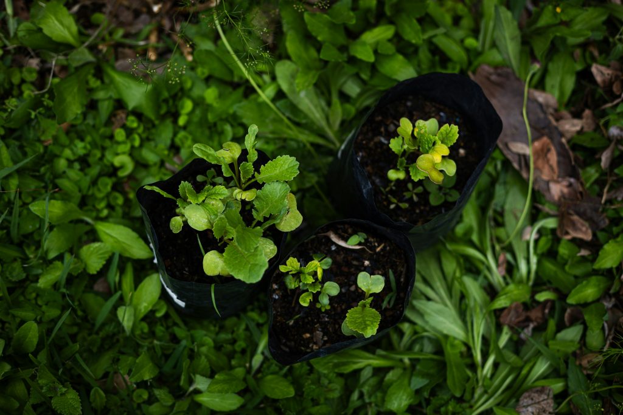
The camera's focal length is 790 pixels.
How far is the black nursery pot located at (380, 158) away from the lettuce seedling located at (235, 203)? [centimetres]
I'd say 14.1 centimetres.
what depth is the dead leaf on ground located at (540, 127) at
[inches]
I'd say 28.8 inches.
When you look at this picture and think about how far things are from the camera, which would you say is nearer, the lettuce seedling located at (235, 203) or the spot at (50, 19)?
The lettuce seedling located at (235, 203).
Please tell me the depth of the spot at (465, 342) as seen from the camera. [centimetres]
69.7 centimetres from the camera.
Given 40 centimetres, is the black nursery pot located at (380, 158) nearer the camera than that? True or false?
False.
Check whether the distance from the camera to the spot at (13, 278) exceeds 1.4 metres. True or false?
False.
